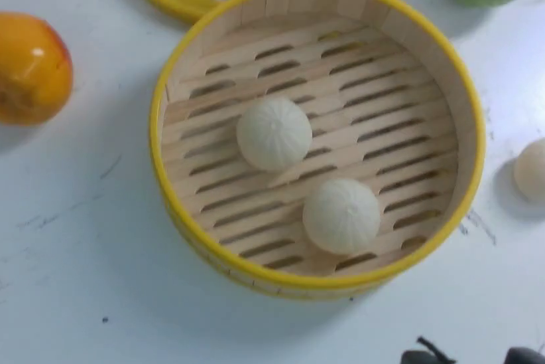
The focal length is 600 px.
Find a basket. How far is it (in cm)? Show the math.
Location: (470, 125)
Edge pixels: (150, 149), (485, 149)
Apparent span = 485 - 150 = 335 px
Physical span ≈ 21.9 cm
Distance from the camera = focal length × physical span / apparent span = 600 × 21.9 / 335 = 39.2 cm
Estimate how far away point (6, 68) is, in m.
0.39
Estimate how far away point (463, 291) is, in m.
0.45
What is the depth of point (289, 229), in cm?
41.8
